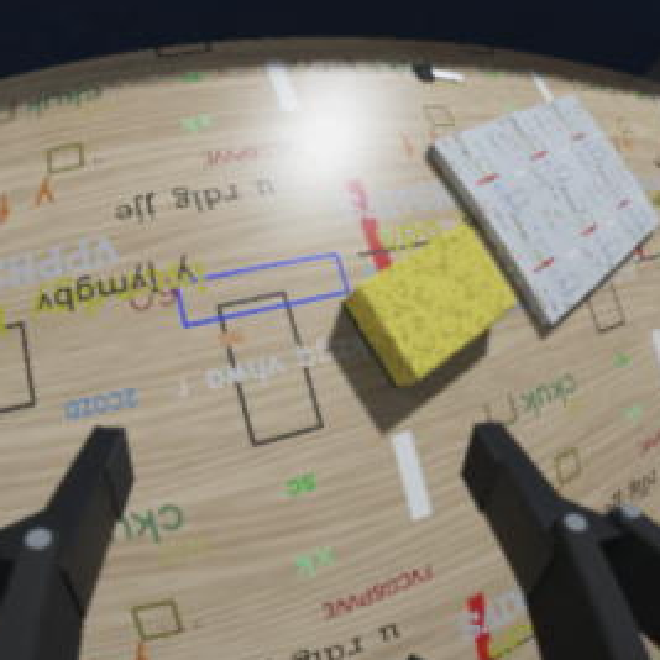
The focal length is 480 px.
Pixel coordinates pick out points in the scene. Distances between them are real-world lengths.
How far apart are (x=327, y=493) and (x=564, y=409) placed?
20.0 centimetres

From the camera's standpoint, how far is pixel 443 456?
0.30 metres

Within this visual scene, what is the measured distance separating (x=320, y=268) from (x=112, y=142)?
171 millimetres

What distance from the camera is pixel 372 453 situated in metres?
0.29

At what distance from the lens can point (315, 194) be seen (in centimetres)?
32.4

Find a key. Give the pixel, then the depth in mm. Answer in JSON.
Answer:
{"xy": [431, 75], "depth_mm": 394}

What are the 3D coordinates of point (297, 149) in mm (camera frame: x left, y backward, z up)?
(21, -331, 131)

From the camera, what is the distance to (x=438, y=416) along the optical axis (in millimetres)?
307

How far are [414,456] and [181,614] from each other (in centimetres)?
17.1

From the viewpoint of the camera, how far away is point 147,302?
27.1cm

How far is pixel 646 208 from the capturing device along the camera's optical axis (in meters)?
0.43

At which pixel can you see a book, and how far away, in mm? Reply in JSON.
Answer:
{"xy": [547, 198], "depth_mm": 378}

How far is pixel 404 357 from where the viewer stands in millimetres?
274

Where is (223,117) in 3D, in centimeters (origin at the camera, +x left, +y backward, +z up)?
(7.4, -32.1, 15.7)

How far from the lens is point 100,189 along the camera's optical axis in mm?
280

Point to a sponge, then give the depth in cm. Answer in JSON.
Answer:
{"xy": [428, 305], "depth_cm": 28.8}
